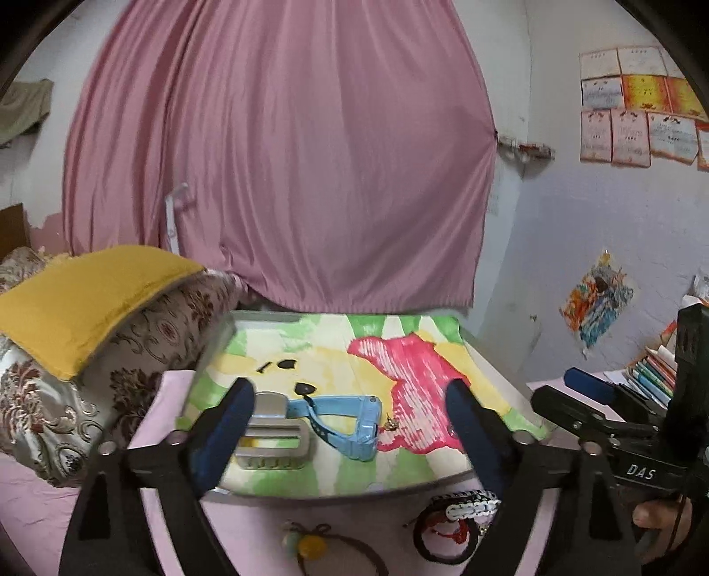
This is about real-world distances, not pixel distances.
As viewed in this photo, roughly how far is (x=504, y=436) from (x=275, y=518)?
0.530 feet

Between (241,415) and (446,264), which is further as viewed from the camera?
(446,264)

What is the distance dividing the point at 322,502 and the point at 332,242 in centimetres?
113.8

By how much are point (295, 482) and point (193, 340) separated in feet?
1.915

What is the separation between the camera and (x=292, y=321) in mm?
355

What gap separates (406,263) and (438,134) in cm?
64.8

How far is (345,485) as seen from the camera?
174 millimetres

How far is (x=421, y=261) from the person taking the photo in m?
1.284

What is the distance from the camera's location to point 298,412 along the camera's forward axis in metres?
0.216

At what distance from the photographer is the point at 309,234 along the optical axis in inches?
46.48

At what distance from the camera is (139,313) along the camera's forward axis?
47.7 centimetres

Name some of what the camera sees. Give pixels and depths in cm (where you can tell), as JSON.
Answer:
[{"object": "silver belt buckle", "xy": [274, 435], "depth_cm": 18.3}, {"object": "yellow bead", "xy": [311, 546]}, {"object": "pink curtain", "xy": [283, 154], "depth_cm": 101.0}, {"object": "tray", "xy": [488, 363], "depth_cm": 33.5}, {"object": "blue watch", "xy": [351, 419]}, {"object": "yellow cushion", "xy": [83, 301]}]

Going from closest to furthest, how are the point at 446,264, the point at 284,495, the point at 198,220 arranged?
the point at 284,495
the point at 198,220
the point at 446,264

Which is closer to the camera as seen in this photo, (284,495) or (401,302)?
(284,495)

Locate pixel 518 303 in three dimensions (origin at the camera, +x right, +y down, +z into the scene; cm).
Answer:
(88.4, -2.6, 124.2)

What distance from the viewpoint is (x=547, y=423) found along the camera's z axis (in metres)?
0.218

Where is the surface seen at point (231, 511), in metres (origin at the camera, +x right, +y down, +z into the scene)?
(-0.082, 0.141, 0.137)

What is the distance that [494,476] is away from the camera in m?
0.061
